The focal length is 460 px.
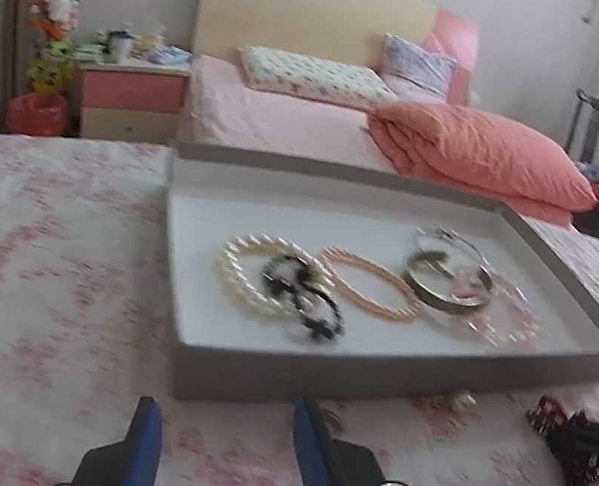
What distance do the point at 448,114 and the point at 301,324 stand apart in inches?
50.77

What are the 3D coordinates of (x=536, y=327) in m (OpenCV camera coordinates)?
(0.172, 0.054, 0.294)

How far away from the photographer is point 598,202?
6.608 feet

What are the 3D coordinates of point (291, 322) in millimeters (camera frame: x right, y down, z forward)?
(-4, 43, 244)

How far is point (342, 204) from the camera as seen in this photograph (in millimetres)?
379

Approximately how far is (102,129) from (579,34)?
2962mm

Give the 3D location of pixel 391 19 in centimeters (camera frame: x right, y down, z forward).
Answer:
(49.9, -114.4, 212.2)

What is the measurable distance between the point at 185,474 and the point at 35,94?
6.791 ft

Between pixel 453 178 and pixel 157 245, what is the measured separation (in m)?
1.14

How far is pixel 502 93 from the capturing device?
258.0cm

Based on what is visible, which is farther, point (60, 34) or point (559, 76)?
point (559, 76)

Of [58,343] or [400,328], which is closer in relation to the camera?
[58,343]

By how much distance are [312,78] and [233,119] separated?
0.54m

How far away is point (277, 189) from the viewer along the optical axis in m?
0.36

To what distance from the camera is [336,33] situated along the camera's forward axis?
2108mm

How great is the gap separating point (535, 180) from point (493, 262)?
1.09 metres

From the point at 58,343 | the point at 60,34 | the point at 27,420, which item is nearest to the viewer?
the point at 27,420

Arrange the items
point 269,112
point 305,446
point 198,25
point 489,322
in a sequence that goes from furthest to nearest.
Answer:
point 198,25 → point 269,112 → point 489,322 → point 305,446

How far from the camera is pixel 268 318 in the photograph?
242 mm

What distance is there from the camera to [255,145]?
1.28 meters

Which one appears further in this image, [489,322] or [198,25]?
[198,25]

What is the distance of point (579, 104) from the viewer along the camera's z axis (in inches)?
87.79

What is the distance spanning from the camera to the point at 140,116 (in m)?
1.83
